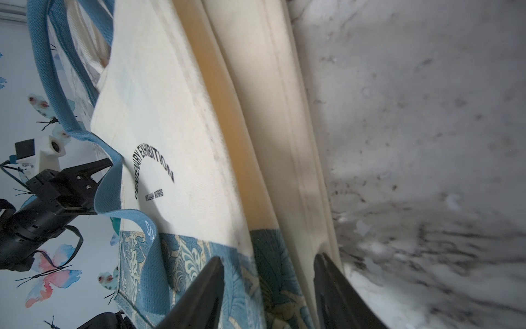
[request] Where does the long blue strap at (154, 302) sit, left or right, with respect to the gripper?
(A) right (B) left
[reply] B
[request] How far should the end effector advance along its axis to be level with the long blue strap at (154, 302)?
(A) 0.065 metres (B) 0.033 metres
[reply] B
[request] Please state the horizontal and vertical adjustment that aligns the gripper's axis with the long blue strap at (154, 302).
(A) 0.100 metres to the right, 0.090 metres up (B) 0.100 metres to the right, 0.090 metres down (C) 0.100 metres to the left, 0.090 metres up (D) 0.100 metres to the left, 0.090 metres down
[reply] D
